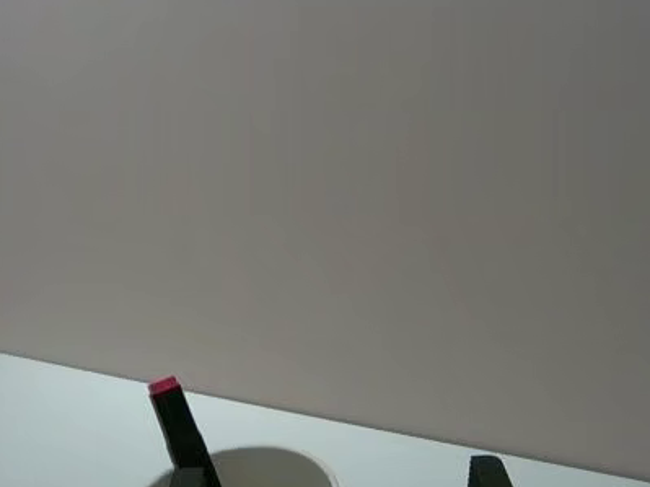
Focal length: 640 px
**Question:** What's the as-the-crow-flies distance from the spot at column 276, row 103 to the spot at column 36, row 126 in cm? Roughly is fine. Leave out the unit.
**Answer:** 27

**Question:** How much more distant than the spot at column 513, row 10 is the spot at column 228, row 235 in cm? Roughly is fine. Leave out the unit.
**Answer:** 16

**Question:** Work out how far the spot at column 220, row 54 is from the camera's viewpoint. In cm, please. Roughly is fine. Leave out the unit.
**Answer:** 47

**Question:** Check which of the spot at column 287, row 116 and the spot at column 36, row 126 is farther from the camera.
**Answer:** spot at column 36, row 126

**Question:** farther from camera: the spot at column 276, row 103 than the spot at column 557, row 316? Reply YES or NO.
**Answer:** YES

